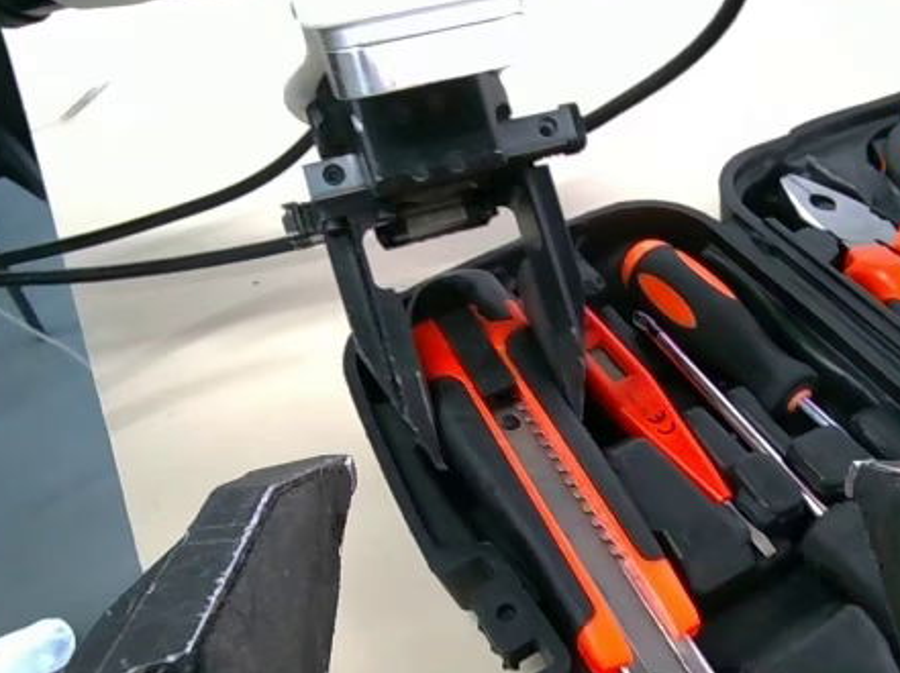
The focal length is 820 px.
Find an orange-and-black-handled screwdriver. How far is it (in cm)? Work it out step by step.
Location: (674, 288)
Opposite edges: (706, 366), (753, 318)
Size in pixels = √((753 − 706)² + (366 − 318)²) = 67 px
Real size ≈ 2.1 cm
Depth = focal length × real size ÷ size in pixels = 820 × 2.1 ÷ 67 = 25.7 cm
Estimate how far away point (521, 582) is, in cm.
20.5
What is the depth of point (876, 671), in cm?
18.9
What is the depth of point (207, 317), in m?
0.317
